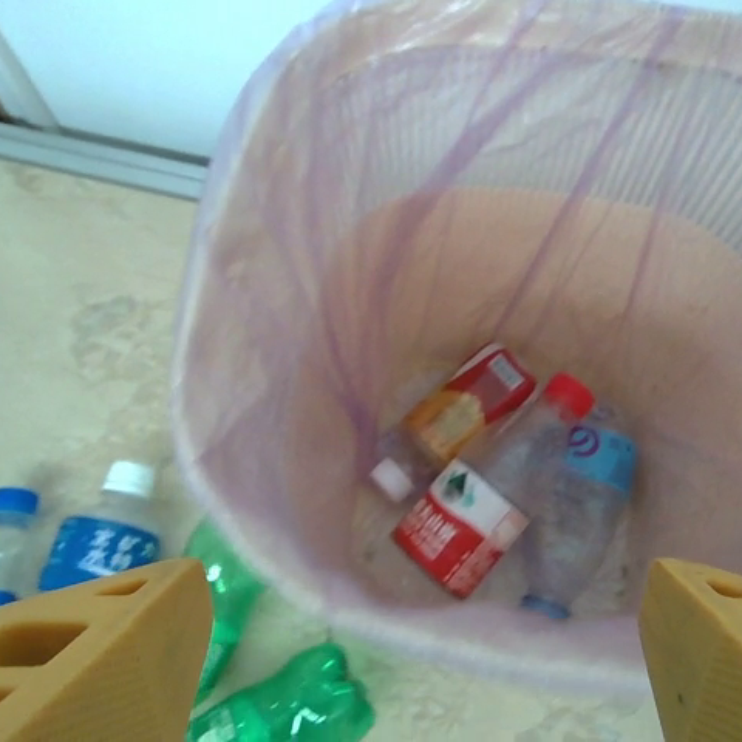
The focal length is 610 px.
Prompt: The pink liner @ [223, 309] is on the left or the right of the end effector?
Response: left

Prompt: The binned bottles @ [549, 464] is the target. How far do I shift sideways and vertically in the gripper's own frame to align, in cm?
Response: right: 8.3 centimetres and down: 17.4 centimetres

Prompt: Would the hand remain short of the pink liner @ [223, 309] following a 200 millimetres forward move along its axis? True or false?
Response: false

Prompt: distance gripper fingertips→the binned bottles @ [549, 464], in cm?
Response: 33.6 centimetres

